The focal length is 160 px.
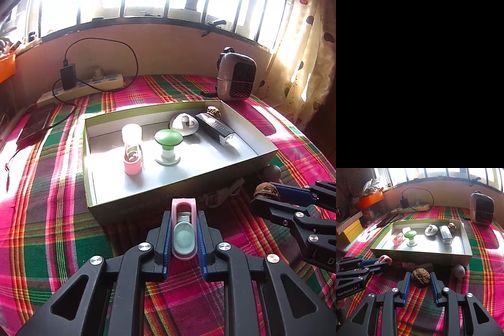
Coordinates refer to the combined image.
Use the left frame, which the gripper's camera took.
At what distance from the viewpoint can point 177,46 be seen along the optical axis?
0.432 metres

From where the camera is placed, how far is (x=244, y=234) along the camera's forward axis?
0.139m

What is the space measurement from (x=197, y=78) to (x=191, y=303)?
0.605m

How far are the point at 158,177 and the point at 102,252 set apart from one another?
0.102 metres

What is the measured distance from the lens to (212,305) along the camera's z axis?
9.2 cm

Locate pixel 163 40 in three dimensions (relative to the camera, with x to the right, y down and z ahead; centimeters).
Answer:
(-2.6, -42.3, 40.5)

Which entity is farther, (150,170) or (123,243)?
(150,170)

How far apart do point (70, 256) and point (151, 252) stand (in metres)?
0.101

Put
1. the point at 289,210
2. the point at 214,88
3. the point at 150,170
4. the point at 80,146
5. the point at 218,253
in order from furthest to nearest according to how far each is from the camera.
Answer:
the point at 214,88 > the point at 80,146 > the point at 150,170 > the point at 289,210 > the point at 218,253

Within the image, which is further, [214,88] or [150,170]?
[214,88]

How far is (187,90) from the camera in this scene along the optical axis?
397 mm

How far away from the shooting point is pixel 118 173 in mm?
181

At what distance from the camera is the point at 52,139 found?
0.728ft

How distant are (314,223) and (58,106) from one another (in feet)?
1.638

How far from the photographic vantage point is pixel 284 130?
313 millimetres

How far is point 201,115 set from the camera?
245mm

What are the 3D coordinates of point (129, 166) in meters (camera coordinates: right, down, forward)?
(-0.043, -0.001, 0.172)
